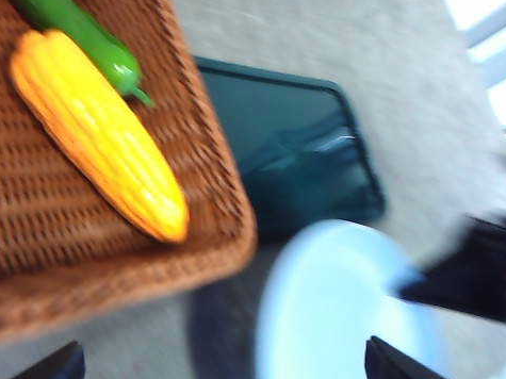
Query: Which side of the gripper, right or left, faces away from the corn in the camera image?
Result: right
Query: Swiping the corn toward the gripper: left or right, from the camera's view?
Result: right
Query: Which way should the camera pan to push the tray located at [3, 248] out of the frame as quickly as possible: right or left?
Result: right
